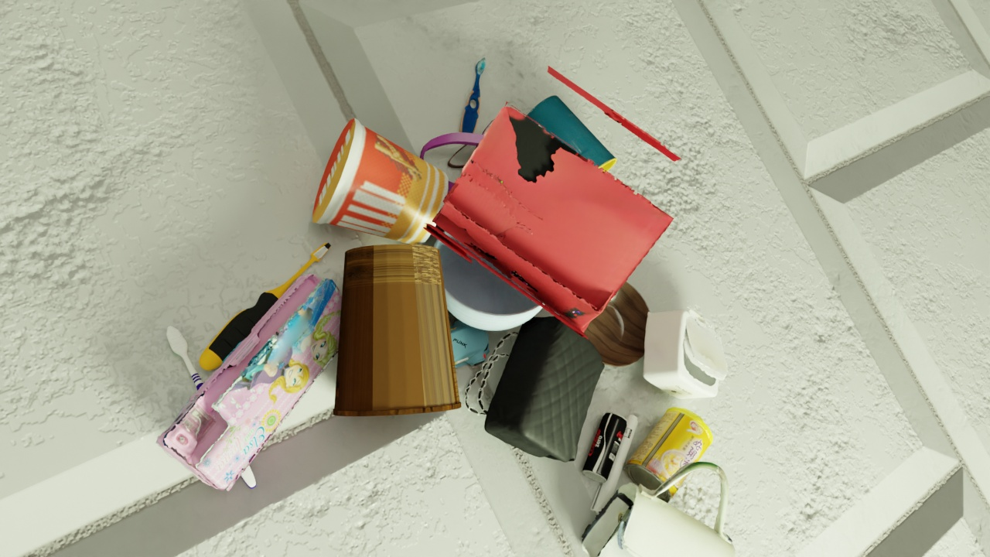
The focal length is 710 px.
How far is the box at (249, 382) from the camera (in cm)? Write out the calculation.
Edge pixels: (336, 285), (189, 469)
Real size ≈ 23.9 cm
Size in the image = √((336 - 189)² + (469 - 285)²) = 236 px
Depth = focal length · real size / size in the image = 710 · 23.9 / 236 = 71.9 cm
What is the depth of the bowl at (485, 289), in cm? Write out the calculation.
Edge pixels: (432, 244), (535, 316)
Real size ≈ 14.9 cm
Size in the image = √((535 - 432)² + (316 - 244)²) = 126 px
Depth = focal length · real size / size in the image = 710 · 14.9 / 126 = 84.0 cm
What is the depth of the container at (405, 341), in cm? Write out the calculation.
Edge pixels: (396, 244), (396, 414)
Real size ≈ 17.9 cm
Size in the image = 414 - 244 = 170 px
Depth = focal length · real size / size in the image = 710 · 17.9 / 170 = 74.8 cm
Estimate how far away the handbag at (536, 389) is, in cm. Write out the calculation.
Edge pixels: (571, 329), (524, 451)
Real size ≈ 15.5 cm
Size in the image = √((571 - 524)² + (451 - 329)²) = 131 px
Depth = focal length · real size / size in the image = 710 · 15.5 / 131 = 84.0 cm
